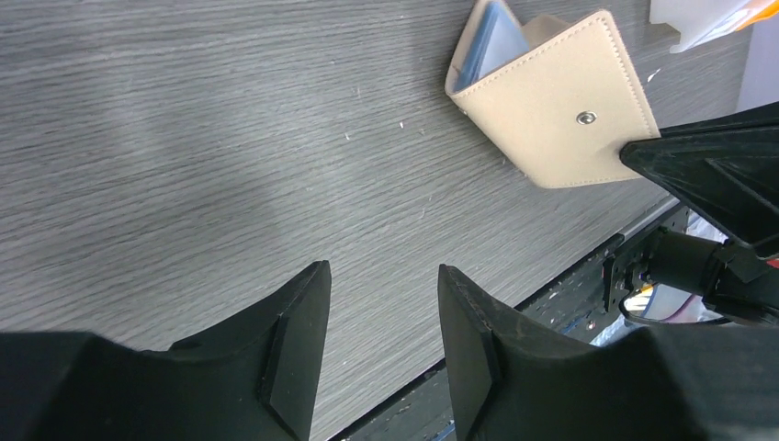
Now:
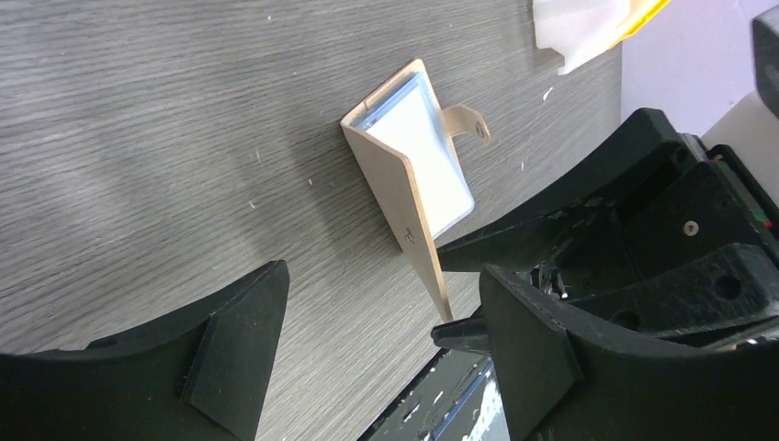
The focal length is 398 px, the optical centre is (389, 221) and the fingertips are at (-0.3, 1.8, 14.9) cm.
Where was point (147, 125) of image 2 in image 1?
[270, 46]
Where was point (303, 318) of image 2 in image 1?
[377, 254]
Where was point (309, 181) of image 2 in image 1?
[400, 124]
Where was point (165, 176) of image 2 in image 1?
[279, 96]
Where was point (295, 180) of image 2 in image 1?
[388, 121]
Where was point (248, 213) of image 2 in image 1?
[343, 144]
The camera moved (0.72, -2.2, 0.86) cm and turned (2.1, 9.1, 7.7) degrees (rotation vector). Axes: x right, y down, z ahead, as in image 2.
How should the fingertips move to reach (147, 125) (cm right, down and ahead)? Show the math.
Match in image 1: (270, 46)
Lens distortion: small
Corrected for the turn = (270, 46) rotated by (-2.1, -9.1, -7.7) degrees = (176, 75)
Parallax in y = 75 - 125 = -50 px
Pixels from centre = 75 - 221 = -146 px
Depth = (focal length × move down - pixels from centre × move ahead) / parallax = (398 × (-2.2) - (-146) × 0.86) / (-50) = (-875.6 - (-125.56)) / (-50) = -750.04 / (-50) = 15.0 cm
Right of the camera = (x - centre x) × depth / focal length = (147 - 389) × 15.0 / 398 = -9.1 cm
Down from the camera = (y - centre y) × depth / focal length = (125 - 221) × 15.0 / 398 = -3.6 cm
Offset = (right, down, depth) - fingertips = (-9.1, -3.6, 15.0) - (-0.3, 1.8, 14.9) = (-8.8, -5.4, 0.1) cm
If I closed now, would that point be between the fingertips? no
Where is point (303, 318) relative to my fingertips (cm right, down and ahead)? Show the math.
Match in image 1: (377, 254)
Lens distortion: small
Corrected for the turn = (377, 254) rotated by (-2.1, -9.1, -7.7) degrees = (319, 275)
Parallax in y = 275 - 318 = -43 px
Pixels from centre = 275 - 221 = 54 px
Depth = (focal length × move down - pixels from centre × move ahead) / parallax = (398 × (-2.2) - 54 × 0.86) / (-43) = (-875.6 - 46.44) / (-43) = -922.04 / (-43) = 21.4 cm
Right of the camera = (x - centre x) × depth / focal length = (303 - 389) × 21.4 / 398 = -4.6 cm
Down from the camera = (y - centre y) × depth / focal length = (318 - 221) × 21.4 / 398 = 5.2 cm
Offset = (right, down, depth) - fingertips = (-4.6, 5.2, 21.4) - (-0.3, 1.8, 14.9) = (-4.3, 3.4, 6.5) cm
If I closed now, would that point be between the fingertips? no
